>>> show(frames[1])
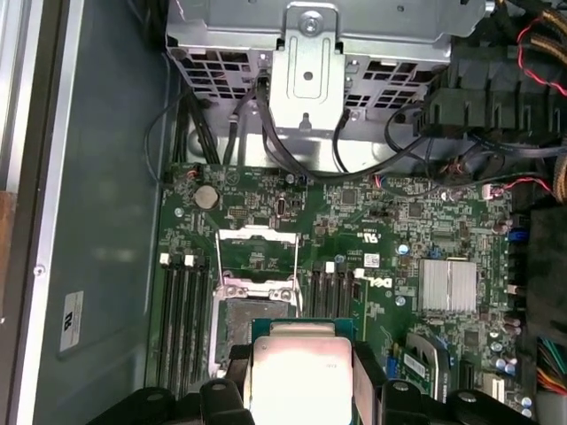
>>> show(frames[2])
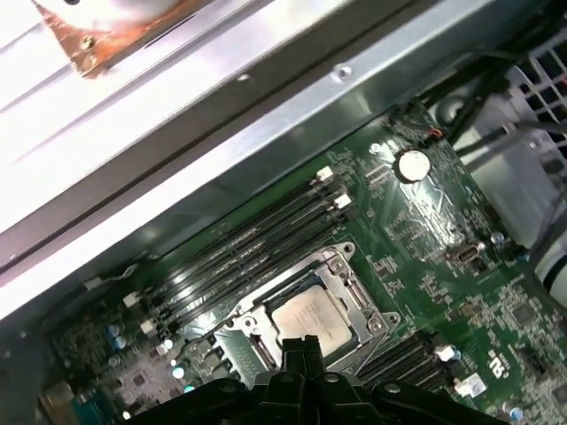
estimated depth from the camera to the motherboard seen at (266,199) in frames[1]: 30.6 centimeters
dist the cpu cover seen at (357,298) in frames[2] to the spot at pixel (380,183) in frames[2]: 7.8 centimeters
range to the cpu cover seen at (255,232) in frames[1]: 30.0 centimeters
